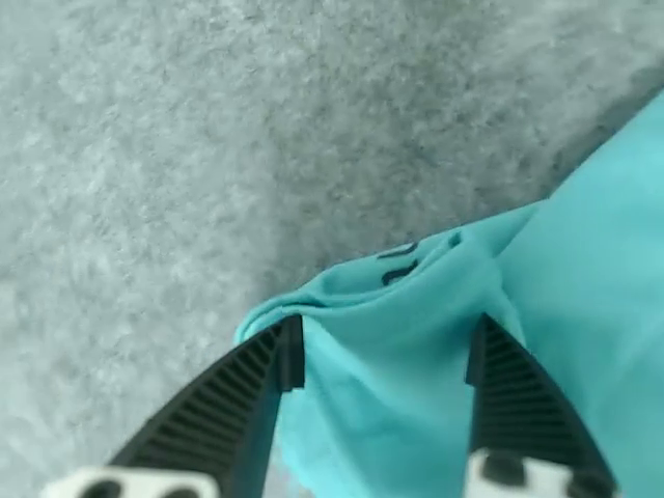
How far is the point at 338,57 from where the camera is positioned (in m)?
0.154

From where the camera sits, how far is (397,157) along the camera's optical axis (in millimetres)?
152

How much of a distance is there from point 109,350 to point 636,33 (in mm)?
204

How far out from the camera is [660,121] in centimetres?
12.2

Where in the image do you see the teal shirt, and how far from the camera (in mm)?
(416,311), 126 mm

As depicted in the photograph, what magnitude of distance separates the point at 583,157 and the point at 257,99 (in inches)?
4.15

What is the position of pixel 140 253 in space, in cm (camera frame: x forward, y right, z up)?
(17.2, -7.0, -0.1)

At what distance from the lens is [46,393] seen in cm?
18.3

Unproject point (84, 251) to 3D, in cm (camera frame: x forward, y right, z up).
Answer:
(17.7, -9.2, 0.0)

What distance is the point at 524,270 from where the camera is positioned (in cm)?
13.1

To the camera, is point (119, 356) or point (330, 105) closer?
point (330, 105)

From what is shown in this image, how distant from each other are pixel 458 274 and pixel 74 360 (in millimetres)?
148

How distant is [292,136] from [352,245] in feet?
0.139

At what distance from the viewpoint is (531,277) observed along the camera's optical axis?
5.12 inches

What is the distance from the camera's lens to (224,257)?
16.6cm

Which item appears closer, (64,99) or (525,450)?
(525,450)

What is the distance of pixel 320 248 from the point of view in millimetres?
159

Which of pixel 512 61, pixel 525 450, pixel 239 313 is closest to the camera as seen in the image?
pixel 525 450
